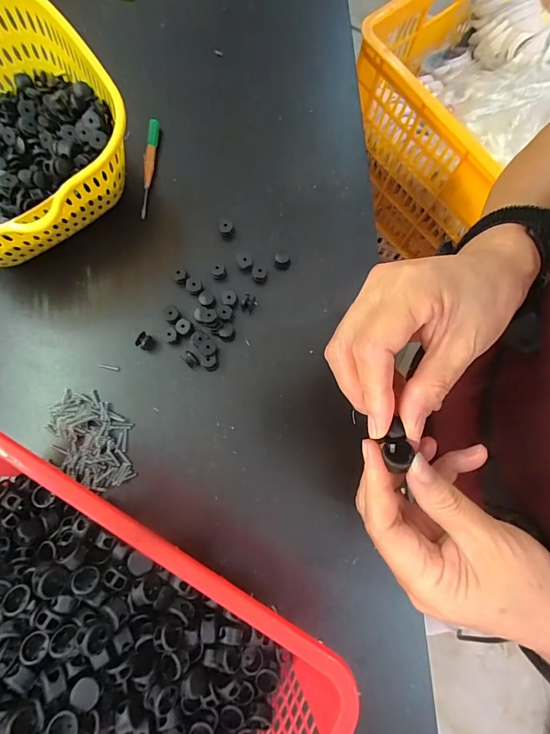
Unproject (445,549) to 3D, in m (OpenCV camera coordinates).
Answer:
(0.089, 0.095, 0.191)

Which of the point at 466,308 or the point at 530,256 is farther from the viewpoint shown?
the point at 530,256

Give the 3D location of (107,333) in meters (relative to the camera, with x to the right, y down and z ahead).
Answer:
(-0.144, -0.028, 0.314)

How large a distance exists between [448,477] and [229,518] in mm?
165

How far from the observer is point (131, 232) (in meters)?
0.332

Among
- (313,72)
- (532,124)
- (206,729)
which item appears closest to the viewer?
(206,729)

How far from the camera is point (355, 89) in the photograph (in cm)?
36.3

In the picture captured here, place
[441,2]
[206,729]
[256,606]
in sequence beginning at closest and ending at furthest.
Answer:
[256,606], [206,729], [441,2]

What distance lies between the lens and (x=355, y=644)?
276mm

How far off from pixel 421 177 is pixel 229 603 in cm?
67.6

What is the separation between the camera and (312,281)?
328 millimetres

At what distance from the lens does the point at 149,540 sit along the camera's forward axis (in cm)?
21.8

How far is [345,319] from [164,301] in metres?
0.181

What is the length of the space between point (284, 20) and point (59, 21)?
9.20 inches

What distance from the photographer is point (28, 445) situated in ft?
0.969

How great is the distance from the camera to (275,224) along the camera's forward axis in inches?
13.26

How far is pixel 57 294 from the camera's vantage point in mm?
322

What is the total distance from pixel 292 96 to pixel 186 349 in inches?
10.87

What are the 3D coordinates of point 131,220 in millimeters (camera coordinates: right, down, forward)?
(-130, -133, 331)

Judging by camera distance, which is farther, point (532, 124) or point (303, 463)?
point (532, 124)

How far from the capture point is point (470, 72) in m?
0.648

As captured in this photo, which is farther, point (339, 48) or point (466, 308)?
point (339, 48)

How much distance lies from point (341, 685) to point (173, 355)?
9.88 inches
